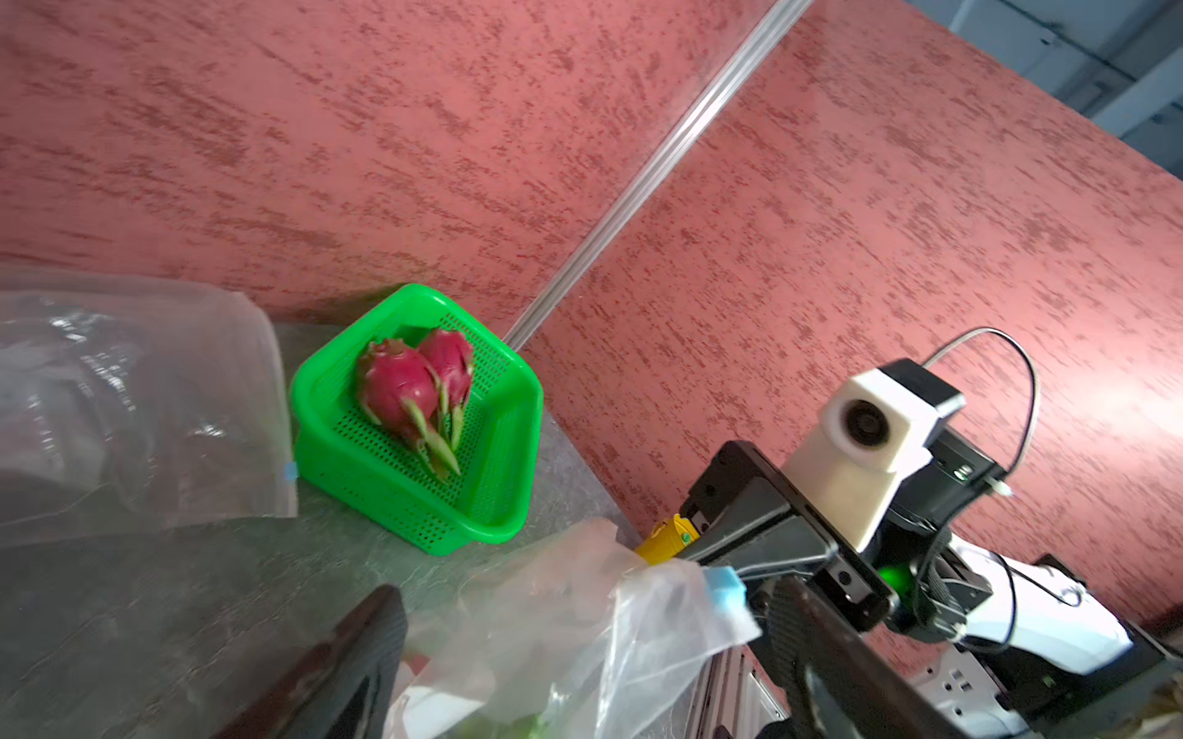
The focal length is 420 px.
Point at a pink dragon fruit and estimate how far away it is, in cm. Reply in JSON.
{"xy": [400, 383], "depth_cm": 49.0}
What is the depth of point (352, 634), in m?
0.078
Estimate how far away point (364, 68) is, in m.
0.391
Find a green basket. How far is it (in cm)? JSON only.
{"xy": [351, 457], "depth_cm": 36.0}
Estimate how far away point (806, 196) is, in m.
0.757
